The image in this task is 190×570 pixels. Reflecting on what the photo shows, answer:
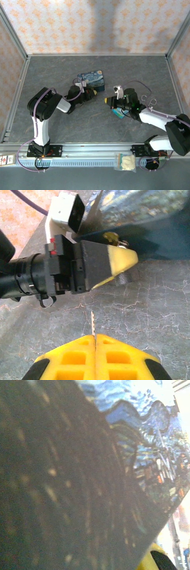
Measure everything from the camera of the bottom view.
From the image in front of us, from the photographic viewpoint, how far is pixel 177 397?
0.631 meters

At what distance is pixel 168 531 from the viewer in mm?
314

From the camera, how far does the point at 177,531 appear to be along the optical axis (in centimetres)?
38.5

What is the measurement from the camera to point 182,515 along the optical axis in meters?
0.539

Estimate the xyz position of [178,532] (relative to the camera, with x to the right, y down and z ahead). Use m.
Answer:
(0.215, 0.149, 0.392)

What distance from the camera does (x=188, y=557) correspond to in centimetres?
41.2

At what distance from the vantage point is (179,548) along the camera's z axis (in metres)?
0.364

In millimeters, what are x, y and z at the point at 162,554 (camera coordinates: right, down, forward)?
(26, 31, 59)

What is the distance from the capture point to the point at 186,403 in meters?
0.613

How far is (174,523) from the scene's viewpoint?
0.385 m

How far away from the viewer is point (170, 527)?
0.349m

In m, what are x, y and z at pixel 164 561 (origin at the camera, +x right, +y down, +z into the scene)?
(0.025, 0.032, 0.056)
